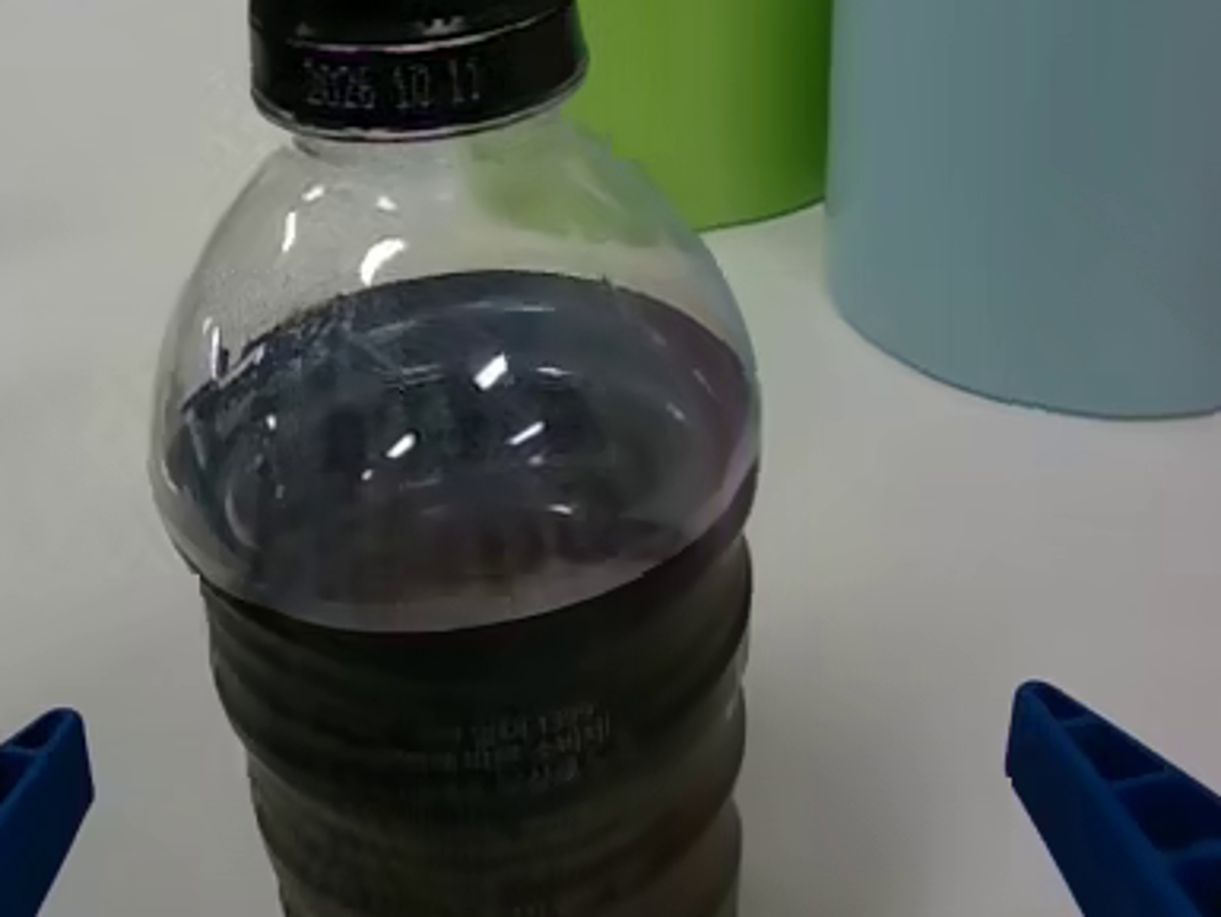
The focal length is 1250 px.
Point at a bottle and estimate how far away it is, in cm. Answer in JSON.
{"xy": [461, 480], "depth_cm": 11.5}
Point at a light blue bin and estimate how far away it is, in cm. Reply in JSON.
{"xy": [1076, 14], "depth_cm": 27.5}
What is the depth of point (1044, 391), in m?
0.327
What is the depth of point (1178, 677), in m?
0.254
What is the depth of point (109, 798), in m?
0.249
